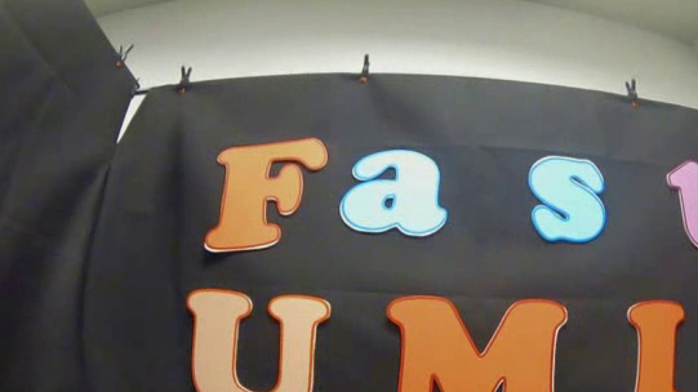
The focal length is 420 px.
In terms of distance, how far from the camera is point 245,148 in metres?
0.991

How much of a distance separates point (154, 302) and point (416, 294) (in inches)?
21.49

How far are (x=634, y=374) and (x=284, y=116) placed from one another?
1.056m

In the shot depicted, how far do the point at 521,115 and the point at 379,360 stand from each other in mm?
757

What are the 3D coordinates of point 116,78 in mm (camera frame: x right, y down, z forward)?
(-700, -416, 1044)

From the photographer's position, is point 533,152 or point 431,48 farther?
point 431,48

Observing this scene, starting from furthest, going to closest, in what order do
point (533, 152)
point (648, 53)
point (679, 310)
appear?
point (648, 53), point (533, 152), point (679, 310)

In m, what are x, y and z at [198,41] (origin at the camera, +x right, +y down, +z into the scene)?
(-0.931, -1.066, 2.216)

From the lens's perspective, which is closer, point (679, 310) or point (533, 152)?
point (679, 310)

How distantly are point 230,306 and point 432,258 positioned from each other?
0.413 metres

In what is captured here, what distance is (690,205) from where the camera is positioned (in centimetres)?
74.6

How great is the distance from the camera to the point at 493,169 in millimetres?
880

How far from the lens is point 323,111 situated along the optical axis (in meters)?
1.054

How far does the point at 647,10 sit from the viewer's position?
2.039 m

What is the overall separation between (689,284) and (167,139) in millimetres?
1325

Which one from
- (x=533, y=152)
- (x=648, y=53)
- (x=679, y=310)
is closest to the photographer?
(x=679, y=310)

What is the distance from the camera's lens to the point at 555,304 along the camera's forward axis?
67.6cm

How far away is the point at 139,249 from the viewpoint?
82.5 cm

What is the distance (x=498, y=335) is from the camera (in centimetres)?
66.7

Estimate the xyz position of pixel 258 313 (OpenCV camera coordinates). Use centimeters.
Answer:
(-18.0, 25.2, 75.4)

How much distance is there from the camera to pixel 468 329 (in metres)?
0.683

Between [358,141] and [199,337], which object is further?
[358,141]

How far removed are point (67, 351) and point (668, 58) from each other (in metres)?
3.377
